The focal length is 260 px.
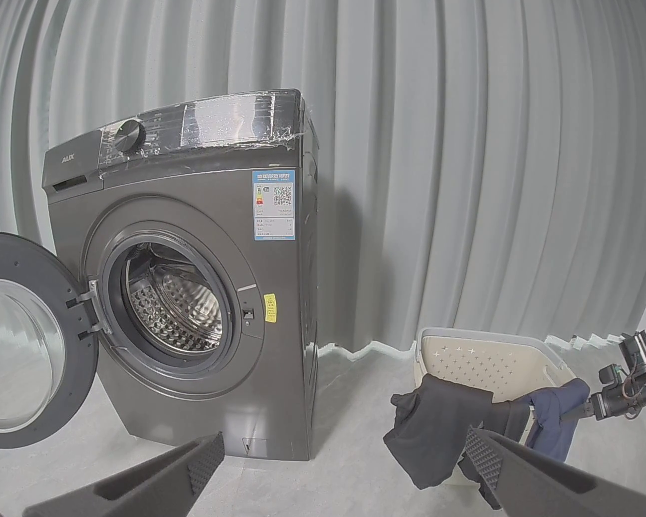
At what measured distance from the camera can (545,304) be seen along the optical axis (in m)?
1.040

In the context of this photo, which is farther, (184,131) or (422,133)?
(422,133)

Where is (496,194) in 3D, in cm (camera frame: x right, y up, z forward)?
(70.5, 28.7, 94.0)

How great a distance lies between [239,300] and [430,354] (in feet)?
1.705

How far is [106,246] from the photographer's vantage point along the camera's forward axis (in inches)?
17.80

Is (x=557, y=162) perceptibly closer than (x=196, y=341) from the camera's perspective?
No

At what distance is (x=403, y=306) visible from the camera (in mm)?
1058

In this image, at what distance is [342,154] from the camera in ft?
3.117

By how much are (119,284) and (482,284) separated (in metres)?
1.286

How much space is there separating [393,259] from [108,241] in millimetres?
944

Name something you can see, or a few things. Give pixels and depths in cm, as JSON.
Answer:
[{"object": "steel drum", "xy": [170, 299], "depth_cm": 74.1}]

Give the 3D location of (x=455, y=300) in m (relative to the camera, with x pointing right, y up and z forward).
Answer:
(0.576, -0.170, 1.034)

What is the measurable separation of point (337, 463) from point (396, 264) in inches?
30.16

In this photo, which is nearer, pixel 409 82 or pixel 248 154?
pixel 248 154

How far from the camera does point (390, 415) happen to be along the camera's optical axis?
74.0cm

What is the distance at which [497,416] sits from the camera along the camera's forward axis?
367mm

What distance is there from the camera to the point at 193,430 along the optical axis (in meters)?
0.552

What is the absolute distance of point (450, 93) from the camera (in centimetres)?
84.8
